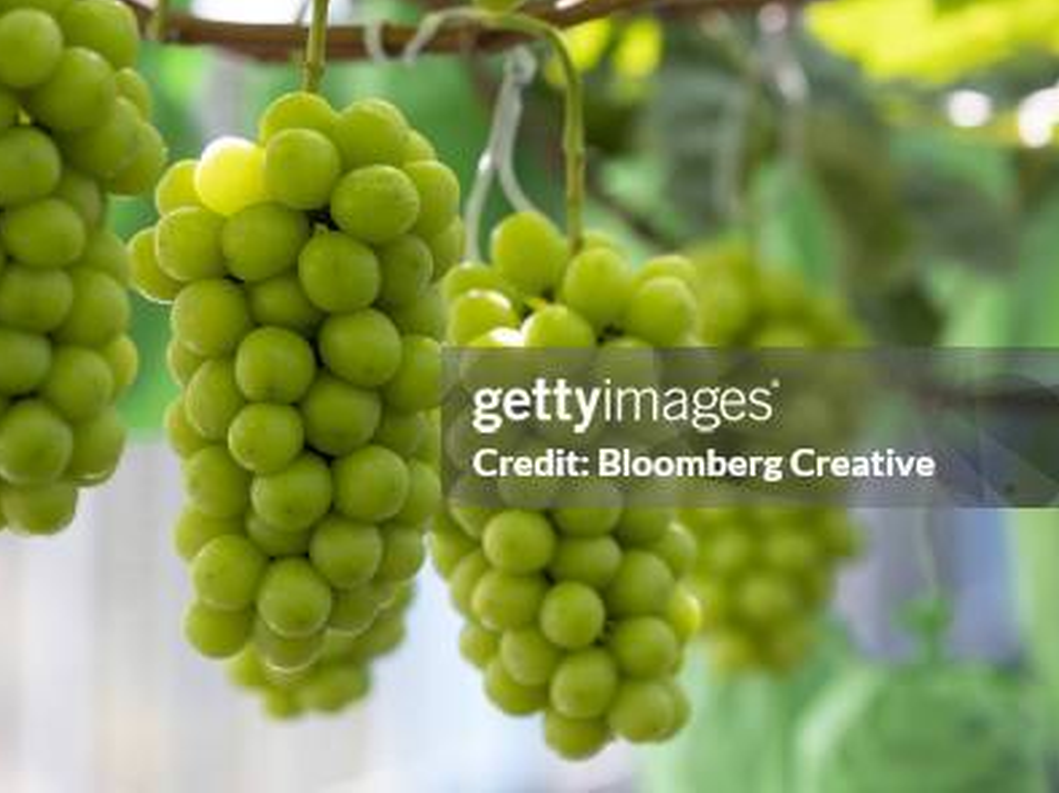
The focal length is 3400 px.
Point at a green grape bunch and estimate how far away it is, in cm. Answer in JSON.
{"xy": [302, 383], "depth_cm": 119.1}
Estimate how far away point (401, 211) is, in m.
1.188
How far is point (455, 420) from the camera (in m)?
1.268
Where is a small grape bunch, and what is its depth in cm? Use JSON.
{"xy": [14, 219], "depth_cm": 113.0}
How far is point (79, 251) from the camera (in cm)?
114.1
